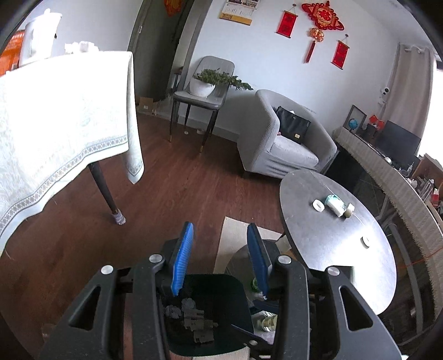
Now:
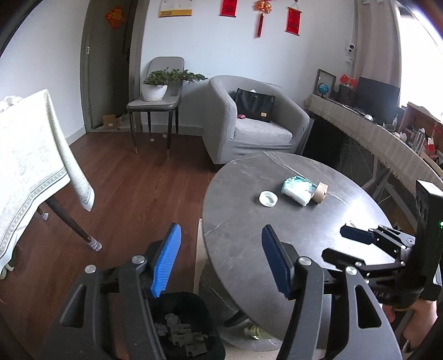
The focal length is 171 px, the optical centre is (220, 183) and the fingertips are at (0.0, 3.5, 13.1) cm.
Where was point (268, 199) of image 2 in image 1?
[317, 206]
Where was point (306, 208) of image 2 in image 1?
[339, 219]
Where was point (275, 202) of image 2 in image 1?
[323, 209]
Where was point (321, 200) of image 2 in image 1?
[349, 216]
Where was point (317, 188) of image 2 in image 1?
[348, 207]
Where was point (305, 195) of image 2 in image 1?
[340, 210]
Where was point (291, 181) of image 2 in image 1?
[331, 197]
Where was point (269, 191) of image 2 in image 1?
[319, 200]
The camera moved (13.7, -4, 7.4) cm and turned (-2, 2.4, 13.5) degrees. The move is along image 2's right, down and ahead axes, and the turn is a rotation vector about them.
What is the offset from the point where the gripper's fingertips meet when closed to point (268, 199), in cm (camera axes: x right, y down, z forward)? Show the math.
Match in image 1: (317, 206)
Lens distortion: too large to triangulate
Depth ~ 29.0 cm
Right of the camera ~ 8.4 cm
Down from the camera ~ 2.7 cm
From the fingertips = (right, down, depth) - fingertips = (8.4, 2.7, 29.0) - (0.0, 3.5, 13.1) = (8.4, -0.8, 15.9) cm
Between the fingers? no
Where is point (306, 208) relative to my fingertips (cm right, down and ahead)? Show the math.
Match in image 1: (339, 219)
Lens distortion: too large to triangulate
Depth ~ 28.9 cm
Right of the camera ~ 16.1 cm
Down from the camera ~ 4.7 cm
From the fingertips = (right, down, depth) - fingertips = (16.1, 4.7, 28.9) - (0.0, 3.5, 13.1) = (16.1, 1.2, 15.8) cm
Between the fingers? no
